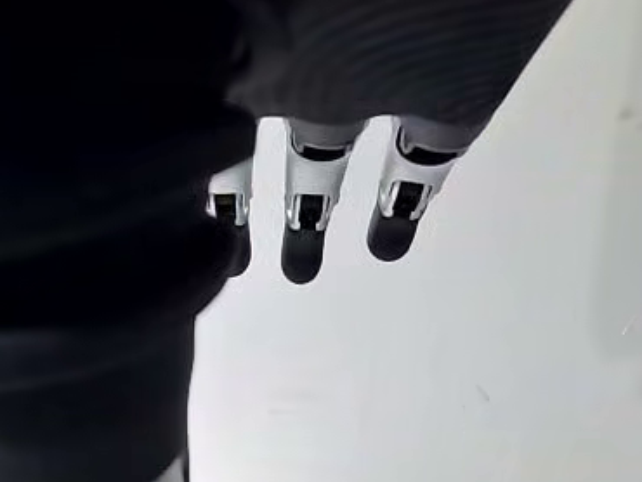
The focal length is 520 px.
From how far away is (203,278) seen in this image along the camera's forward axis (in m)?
0.07

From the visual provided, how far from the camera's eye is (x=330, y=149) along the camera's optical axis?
16.5 centimetres

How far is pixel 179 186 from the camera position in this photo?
0.06 meters

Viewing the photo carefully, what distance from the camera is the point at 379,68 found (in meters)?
0.09

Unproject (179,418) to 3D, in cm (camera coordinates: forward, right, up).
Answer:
(7.3, -2.1, -2.6)

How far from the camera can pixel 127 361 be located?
6.1 cm

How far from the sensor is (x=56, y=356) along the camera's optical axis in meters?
0.06

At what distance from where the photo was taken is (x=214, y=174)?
0.07 m

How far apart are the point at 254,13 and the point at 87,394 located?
0.05 meters

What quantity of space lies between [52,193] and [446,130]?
0.330ft

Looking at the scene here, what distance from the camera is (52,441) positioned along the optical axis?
60mm

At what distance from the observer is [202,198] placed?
6.8 cm

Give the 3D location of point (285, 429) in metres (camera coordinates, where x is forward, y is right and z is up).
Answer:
(0.600, -0.040, -0.222)

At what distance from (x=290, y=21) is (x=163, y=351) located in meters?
0.05

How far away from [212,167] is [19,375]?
1.35 inches

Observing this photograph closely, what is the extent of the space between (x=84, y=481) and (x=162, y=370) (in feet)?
0.06

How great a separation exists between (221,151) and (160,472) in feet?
0.15

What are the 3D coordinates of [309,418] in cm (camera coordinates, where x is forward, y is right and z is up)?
(60.1, -1.2, -20.8)
